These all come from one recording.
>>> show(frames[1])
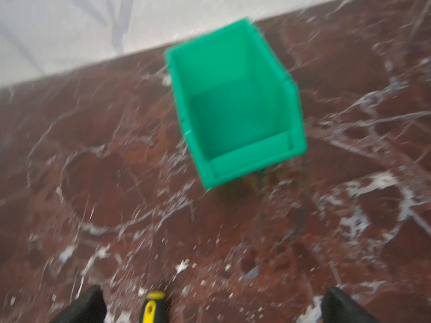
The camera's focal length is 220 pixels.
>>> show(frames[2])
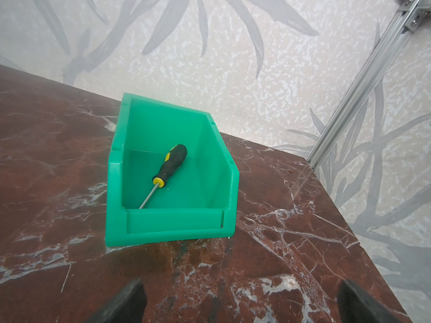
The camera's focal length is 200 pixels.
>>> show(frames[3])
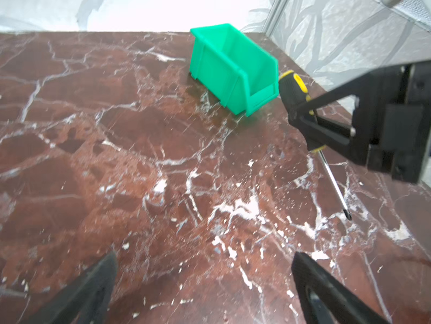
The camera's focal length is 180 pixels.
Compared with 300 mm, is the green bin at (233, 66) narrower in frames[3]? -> yes
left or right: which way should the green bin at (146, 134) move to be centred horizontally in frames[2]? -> right
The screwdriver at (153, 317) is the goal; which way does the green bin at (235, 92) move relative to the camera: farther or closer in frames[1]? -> closer
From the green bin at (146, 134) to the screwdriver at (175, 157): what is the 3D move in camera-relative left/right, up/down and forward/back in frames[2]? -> 45 mm right, 33 mm down and 6 mm back
